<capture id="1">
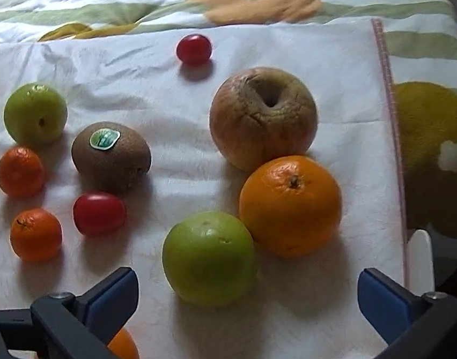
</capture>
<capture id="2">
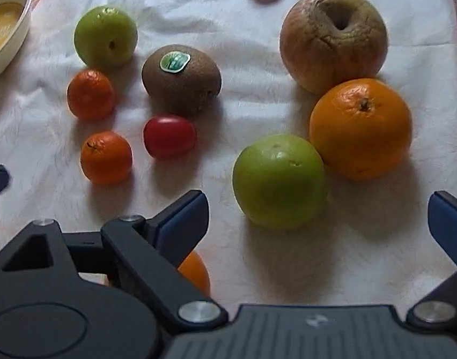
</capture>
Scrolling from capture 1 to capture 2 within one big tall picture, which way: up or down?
down
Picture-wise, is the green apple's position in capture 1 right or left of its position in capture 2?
left
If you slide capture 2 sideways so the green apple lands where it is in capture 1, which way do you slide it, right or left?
left
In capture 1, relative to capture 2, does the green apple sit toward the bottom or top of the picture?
bottom
